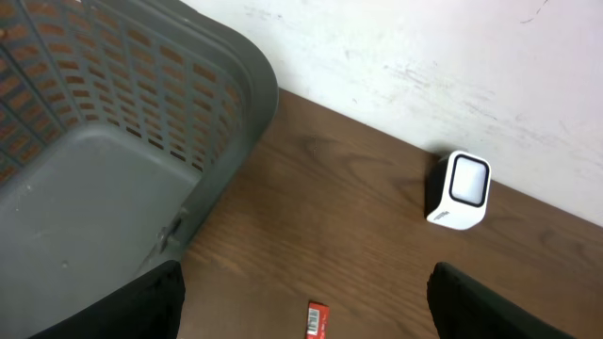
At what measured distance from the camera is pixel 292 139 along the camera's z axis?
1.841 feet

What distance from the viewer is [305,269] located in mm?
468

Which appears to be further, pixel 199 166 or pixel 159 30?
pixel 199 166

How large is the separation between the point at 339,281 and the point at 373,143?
27.5 centimetres

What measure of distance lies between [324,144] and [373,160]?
101 millimetres

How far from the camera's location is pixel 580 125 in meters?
0.484

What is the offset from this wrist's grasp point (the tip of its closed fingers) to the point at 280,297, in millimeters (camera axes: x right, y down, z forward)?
(-33, 150, 347)

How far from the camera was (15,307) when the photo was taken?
366 millimetres

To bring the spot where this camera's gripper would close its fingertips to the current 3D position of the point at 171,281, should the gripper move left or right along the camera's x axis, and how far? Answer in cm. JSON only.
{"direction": "left", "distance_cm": 3.8}

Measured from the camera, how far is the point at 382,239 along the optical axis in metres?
0.524

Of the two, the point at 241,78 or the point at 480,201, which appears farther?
the point at 480,201

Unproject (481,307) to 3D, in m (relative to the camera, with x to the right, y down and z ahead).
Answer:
(0.040, 0.031, 0.068)

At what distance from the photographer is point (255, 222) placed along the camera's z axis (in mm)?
478

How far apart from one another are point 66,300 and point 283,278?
10.93 inches

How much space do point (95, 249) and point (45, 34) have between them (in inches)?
10.63

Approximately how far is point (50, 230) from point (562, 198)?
3.026 feet

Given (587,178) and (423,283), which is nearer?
(423,283)

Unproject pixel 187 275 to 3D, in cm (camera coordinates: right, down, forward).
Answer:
(-16.0, 14.6, 42.1)

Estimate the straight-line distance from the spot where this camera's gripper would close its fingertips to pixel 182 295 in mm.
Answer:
39

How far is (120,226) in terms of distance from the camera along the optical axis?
0.431 meters

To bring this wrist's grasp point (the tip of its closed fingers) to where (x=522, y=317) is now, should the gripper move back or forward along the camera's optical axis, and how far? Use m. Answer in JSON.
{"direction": "back", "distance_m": 0.034}

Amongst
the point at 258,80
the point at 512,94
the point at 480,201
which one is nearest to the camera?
the point at 258,80

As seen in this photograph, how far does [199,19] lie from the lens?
0.265 m

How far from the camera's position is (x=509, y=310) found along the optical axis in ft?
0.210

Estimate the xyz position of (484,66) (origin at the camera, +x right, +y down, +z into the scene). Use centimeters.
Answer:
(26.6, -15.3, 44.7)

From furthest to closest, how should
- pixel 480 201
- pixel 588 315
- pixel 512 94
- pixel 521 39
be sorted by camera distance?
pixel 588 315, pixel 480 201, pixel 512 94, pixel 521 39

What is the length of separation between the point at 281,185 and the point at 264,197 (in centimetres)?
3.7
